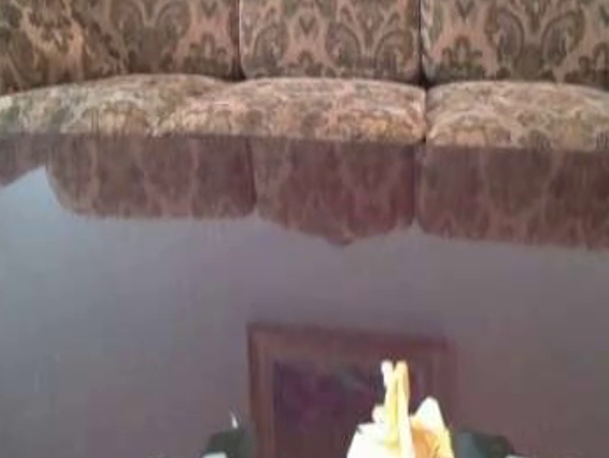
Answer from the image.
**Can you tell me whether the spot at [287, 122] or the spot at [588, 192] is closer to the camera?**
The spot at [588, 192]

**Camera distance of the spot at [69, 87] (inches)?**
56.5 in

**Which sits closer to the camera, the spot at [108, 256] or the spot at [491, 48], in this frame?**
The spot at [108, 256]

**Give me the depth of the spot at [523, 226]. (Unit: inches)**
20.8 in

**How far are the spot at [287, 122] and the spot at [69, 87] from each other (inches)?**
24.6 in

**How far from the camera would you say the spot at [351, 87] is (inches)?**
56.7 in

**What's the distance between the spot at [351, 87] and the spot at [491, 48] (inches)?**
17.4 in

**Please estimate how far the spot at [588, 192] lies from the spot at [523, 226]. (Unit: inches)**
5.0 in

